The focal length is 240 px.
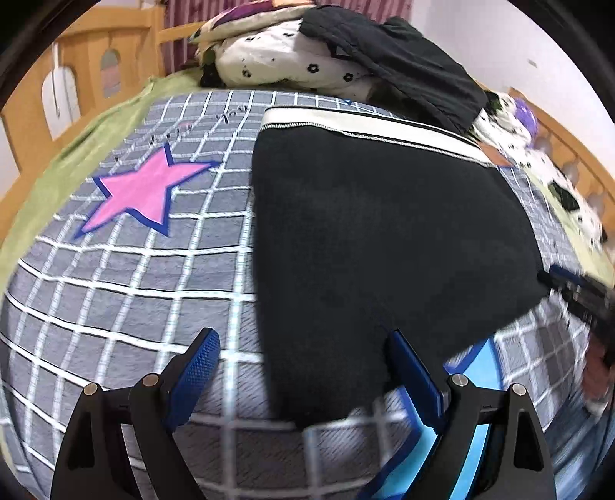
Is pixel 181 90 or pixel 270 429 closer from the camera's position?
pixel 270 429

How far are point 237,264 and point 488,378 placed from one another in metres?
0.206

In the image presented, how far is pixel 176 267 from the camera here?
0.154 m

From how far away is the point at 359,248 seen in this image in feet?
0.462

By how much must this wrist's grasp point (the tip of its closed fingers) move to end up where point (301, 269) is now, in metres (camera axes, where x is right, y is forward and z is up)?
(-0.001, 0.001, 0.034)

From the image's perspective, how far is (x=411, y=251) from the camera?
5.73 inches

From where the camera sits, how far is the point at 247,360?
0.397ft

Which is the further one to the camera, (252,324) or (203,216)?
(203,216)

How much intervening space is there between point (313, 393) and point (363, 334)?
3.9cm

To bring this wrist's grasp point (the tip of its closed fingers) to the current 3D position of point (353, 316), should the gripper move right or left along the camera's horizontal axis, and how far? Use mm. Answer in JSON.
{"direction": "right", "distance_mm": 26}

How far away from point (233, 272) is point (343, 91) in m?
0.560

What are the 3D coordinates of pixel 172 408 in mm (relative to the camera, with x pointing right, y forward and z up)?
(-43, 58, -46)

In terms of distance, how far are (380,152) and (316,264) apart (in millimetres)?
146

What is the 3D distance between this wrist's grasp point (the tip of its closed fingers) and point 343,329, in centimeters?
2.6

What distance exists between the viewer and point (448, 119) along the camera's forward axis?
0.378 m

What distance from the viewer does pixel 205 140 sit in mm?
271

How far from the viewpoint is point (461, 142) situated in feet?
0.765

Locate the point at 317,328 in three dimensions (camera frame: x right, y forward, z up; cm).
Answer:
(0.7, 11.3, -3.0)

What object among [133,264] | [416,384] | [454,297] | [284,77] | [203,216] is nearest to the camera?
[416,384]

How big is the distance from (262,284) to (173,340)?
0.065 m

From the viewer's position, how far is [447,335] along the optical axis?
11.8 centimetres

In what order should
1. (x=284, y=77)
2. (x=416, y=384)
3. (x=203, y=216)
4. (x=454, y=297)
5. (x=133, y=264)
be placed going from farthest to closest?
(x=284, y=77), (x=203, y=216), (x=133, y=264), (x=454, y=297), (x=416, y=384)

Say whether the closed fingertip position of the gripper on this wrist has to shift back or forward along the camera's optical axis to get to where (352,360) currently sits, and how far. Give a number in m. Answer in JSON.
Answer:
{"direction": "back", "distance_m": 0.025}

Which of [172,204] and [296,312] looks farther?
[172,204]

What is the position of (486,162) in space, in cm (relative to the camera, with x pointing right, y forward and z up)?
(25.4, 23.3, 14.6)

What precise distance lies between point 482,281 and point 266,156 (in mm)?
200

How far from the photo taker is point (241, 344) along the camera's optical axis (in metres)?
0.126
